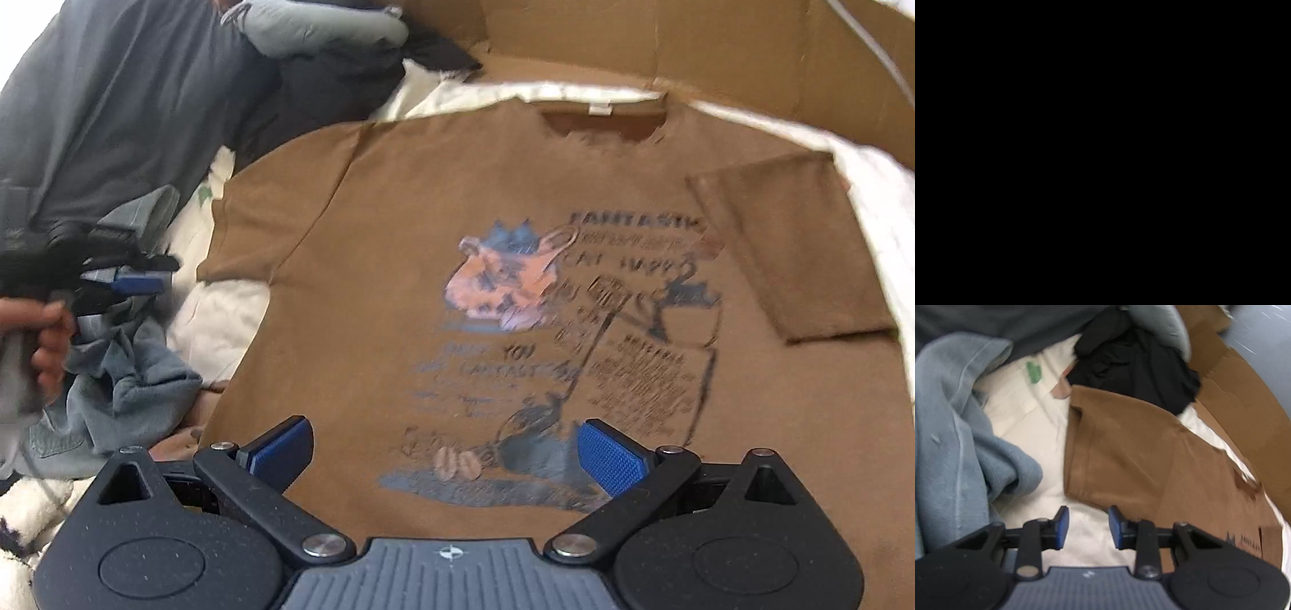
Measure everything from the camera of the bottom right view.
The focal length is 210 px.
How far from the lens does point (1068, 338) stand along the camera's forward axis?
0.320 metres

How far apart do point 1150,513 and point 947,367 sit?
0.280 meters

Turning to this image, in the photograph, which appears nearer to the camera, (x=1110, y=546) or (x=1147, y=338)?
(x=1110, y=546)

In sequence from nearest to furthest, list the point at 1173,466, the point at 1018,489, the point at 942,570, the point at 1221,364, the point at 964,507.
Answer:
the point at 942,570
the point at 964,507
the point at 1018,489
the point at 1173,466
the point at 1221,364

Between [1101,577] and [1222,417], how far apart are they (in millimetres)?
652

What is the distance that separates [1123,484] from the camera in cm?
25.1

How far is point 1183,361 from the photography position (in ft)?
1.122

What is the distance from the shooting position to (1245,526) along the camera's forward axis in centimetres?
34.8

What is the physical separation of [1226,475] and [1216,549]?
392 millimetres

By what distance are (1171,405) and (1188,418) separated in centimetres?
8.9

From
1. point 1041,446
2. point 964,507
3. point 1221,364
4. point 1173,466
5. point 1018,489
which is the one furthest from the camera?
point 1221,364

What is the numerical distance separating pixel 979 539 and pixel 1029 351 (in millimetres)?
314

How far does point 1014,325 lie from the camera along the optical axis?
0.235 meters

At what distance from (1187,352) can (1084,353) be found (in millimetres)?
228

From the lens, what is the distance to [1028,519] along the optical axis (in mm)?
196

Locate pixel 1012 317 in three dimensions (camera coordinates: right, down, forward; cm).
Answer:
(-12.3, -20.1, 22.2)

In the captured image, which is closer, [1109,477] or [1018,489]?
[1018,489]

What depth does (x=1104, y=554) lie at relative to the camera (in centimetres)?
21.0

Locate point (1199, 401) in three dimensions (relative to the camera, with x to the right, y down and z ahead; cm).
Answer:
(30.5, -17.5, 58.3)

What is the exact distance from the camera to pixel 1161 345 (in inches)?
13.51

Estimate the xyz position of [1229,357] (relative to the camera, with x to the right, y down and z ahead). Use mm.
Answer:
(368, -289, 460)

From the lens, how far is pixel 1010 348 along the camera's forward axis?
0.843 ft
